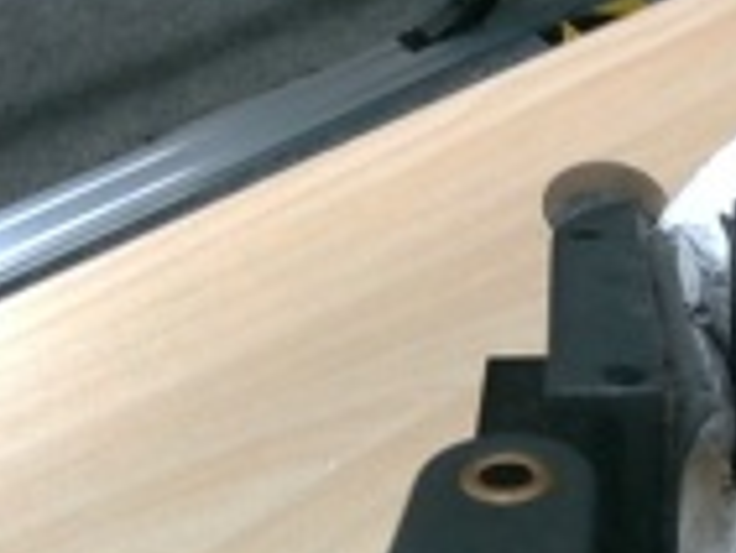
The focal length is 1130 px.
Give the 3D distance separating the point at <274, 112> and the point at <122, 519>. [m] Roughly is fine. 1.0 metres.
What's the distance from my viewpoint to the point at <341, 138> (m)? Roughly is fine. 1.4 metres.
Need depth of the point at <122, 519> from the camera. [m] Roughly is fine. 0.3 metres.
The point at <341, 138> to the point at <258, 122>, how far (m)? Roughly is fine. 0.1 metres.
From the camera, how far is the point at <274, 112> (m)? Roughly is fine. 1.4 metres.
